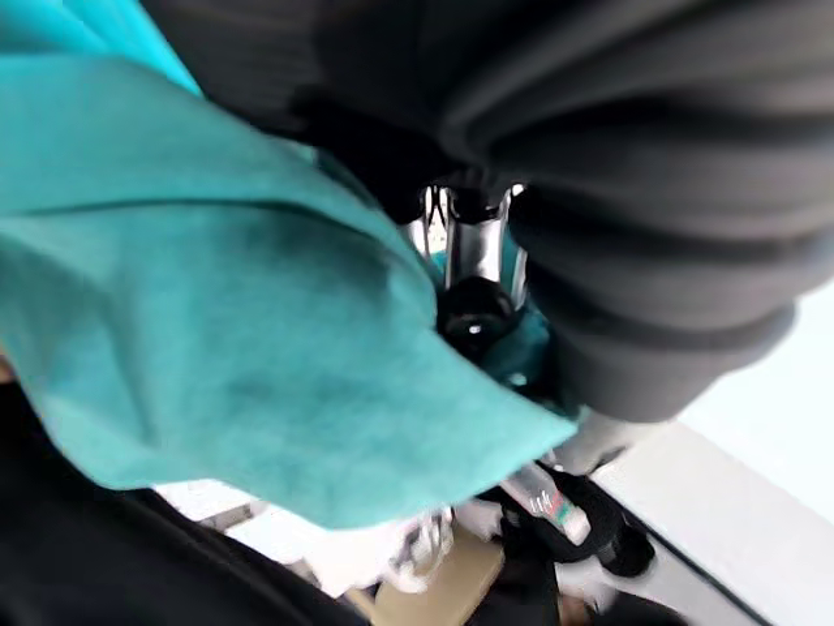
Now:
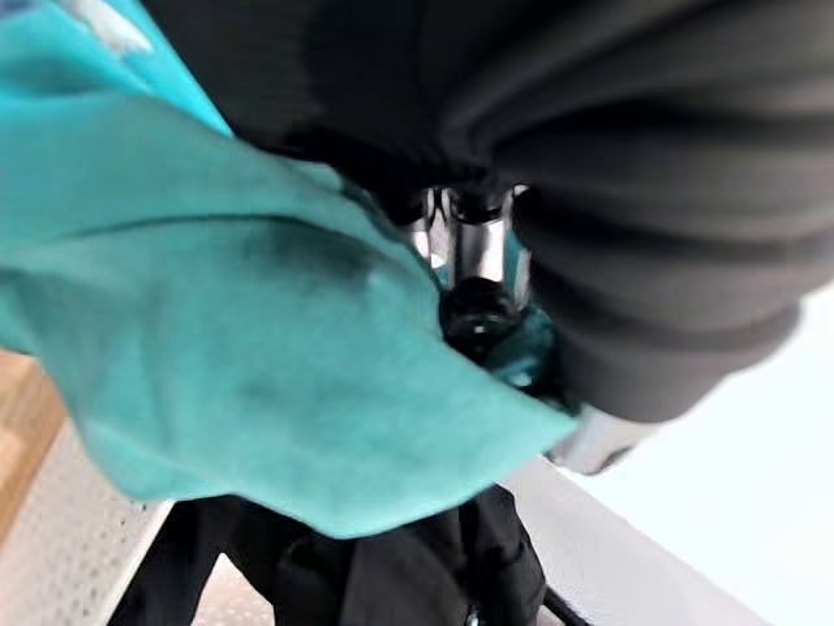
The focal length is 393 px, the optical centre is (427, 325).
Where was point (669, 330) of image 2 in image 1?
on the gripper
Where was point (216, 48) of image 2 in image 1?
on the gripper
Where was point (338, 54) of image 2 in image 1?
on the gripper
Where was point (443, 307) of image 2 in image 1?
on the gripper
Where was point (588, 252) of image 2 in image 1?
on the gripper
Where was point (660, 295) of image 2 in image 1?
on the gripper
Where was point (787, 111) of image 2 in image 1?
on the gripper
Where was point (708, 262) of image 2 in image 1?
on the gripper
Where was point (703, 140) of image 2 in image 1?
on the gripper
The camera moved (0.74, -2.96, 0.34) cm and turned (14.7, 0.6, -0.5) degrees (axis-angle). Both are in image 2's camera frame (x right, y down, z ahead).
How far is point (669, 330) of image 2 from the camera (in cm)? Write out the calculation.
Same point in image 1: it moves with the camera, so can't triangulate
Estimated depth ≈ 6.6 cm
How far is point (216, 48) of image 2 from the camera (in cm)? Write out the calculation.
Same point in image 1: it moves with the camera, so can't triangulate
Estimated depth ≈ 6.6 cm
